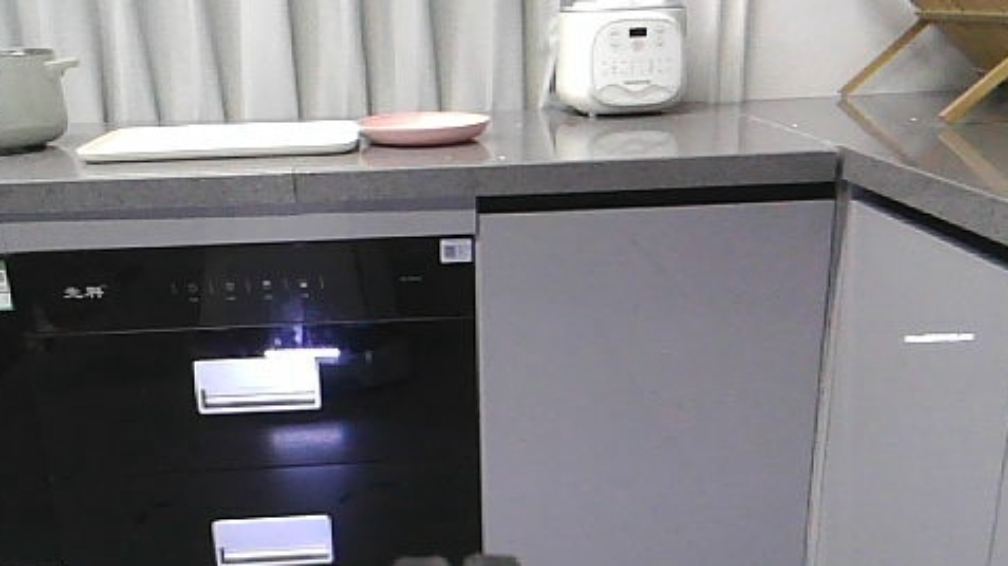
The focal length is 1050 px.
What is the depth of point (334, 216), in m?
1.328
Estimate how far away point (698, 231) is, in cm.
134.7
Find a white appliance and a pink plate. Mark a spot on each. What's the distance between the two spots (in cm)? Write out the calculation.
White appliance: at (620, 41), depth ≈ 167.1 cm
Pink plate: at (432, 125), depth ≈ 156.2 cm
Offset across the image ≈ 33.6 cm
Depth offset = 167.1 - 156.2 = 10.9 cm
Straight-line distance = √(offset across the image² + depth offset²) = √(33.6² + 10.9²) = 35.3 cm
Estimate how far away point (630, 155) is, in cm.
133.5
